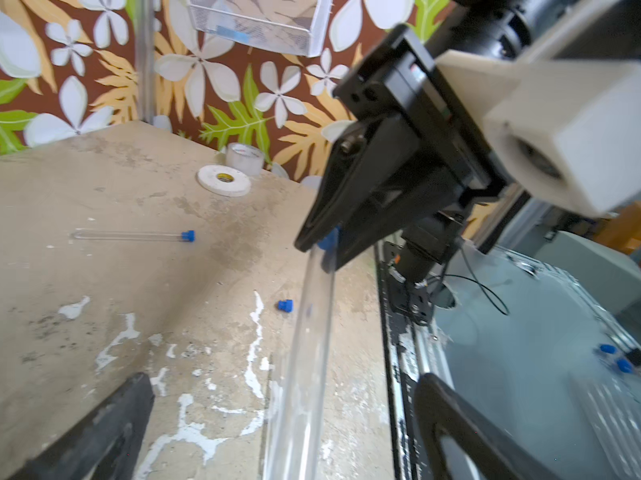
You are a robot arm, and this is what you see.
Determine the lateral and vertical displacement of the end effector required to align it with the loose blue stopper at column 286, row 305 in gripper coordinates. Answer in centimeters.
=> It's 0.4 cm right and 16.7 cm down in the gripper's frame.
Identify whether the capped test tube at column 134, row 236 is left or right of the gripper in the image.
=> That's left.
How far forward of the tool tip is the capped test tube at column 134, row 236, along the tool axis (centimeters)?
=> About 30.8 cm, forward only.
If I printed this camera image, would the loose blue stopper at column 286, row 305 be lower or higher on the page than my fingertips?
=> In the camera image, the loose blue stopper at column 286, row 305 appears higher than the fingertips.
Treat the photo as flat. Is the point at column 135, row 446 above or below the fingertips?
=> In the photo, the point at column 135, row 446 is below the fingertips.
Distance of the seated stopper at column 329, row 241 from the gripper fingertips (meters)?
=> About 0.083 m from the seated stopper at column 329, row 241.
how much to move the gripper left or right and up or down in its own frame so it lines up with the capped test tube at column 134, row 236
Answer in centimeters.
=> The alignment correction needed for the capped test tube at column 134, row 236 in the gripper's frame is 22.9 cm left and 9.9 cm down.
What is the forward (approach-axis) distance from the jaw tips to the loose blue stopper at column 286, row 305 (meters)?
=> 0.239 m along the approach axis.
